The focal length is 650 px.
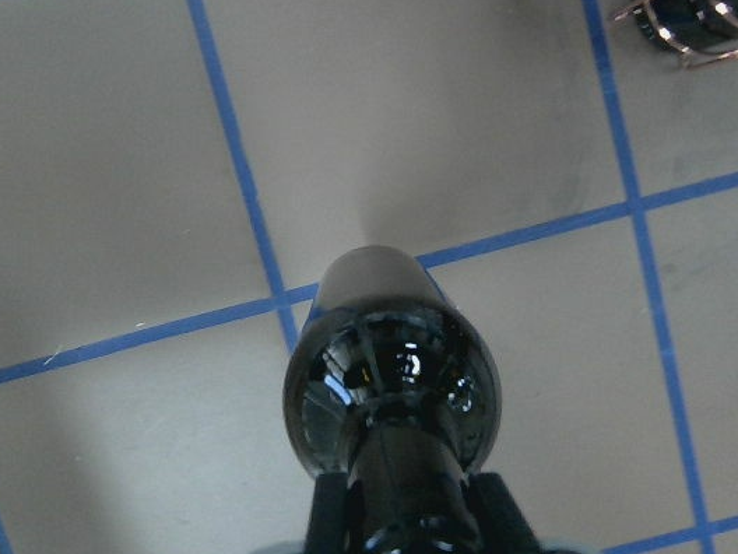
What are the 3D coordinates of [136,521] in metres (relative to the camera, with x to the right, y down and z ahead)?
(-0.164, 0.172, 0.457)

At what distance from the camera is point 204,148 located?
41.9 centimetres

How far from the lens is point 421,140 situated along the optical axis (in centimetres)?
41.9

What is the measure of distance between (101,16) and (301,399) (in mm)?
326

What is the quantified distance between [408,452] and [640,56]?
14.22 inches

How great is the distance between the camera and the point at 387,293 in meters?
0.207

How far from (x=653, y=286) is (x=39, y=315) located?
414 millimetres

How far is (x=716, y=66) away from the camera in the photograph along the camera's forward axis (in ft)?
1.361

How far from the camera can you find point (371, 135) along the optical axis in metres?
0.419

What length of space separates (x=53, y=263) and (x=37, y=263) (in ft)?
0.037

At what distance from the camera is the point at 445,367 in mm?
191

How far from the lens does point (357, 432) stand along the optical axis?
0.173 meters

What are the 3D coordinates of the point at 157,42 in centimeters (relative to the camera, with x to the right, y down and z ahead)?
(-13.5, -14.9, 40.8)

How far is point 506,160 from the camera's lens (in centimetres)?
42.2

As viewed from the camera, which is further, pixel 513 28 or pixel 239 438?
pixel 239 438

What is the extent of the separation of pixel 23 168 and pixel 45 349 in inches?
4.77

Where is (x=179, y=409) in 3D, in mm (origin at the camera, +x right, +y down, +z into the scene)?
(-130, 91, 445)

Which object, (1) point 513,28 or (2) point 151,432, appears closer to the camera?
(1) point 513,28

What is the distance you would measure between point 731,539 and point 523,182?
0.298m

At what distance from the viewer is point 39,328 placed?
435 millimetres

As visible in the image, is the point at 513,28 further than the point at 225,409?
No
